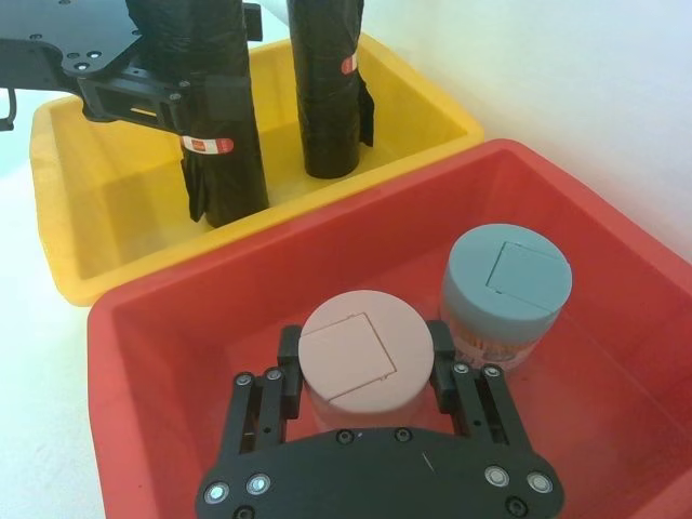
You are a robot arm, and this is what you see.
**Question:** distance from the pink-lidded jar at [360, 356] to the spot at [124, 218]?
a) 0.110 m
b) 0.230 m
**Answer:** b

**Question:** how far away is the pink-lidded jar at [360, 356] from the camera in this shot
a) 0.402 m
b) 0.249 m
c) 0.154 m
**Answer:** c

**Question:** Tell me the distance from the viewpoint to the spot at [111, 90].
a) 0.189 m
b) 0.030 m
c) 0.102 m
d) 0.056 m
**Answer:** a

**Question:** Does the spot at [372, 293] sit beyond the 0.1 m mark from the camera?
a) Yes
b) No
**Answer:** a

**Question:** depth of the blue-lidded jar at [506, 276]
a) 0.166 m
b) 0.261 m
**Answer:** a

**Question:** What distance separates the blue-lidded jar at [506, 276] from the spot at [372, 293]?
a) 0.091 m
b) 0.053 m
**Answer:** b

